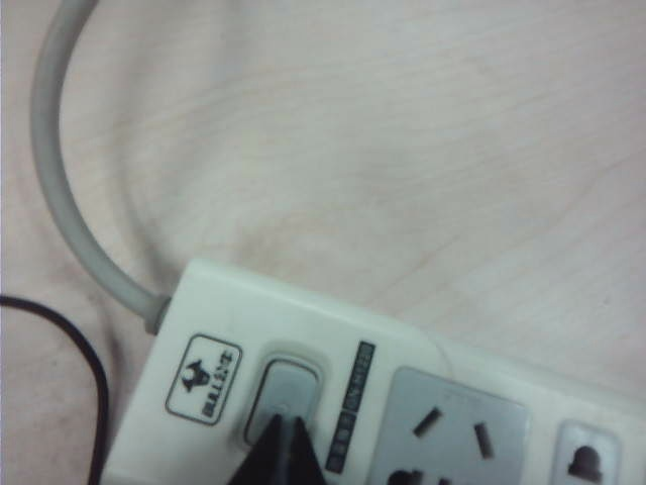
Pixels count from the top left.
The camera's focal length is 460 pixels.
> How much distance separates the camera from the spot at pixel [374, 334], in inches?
4.2 inches.
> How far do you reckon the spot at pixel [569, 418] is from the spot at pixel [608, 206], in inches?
3.2 inches.
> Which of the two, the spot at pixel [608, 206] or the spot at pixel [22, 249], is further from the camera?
The spot at pixel [608, 206].
